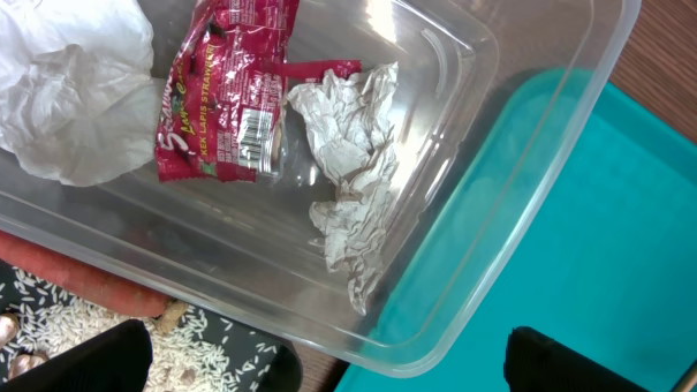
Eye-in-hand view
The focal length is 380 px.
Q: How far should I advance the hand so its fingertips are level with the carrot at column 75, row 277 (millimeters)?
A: 96 mm from the fingertips.
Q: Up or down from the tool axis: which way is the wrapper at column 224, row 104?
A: You'd move up.
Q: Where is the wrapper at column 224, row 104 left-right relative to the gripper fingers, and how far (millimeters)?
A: Estimate: 56 mm to the left.
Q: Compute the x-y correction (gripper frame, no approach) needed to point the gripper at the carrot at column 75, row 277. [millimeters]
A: Move 139 mm to the left and 52 mm down.
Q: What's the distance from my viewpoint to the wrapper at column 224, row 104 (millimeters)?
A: Roughly 200 mm.
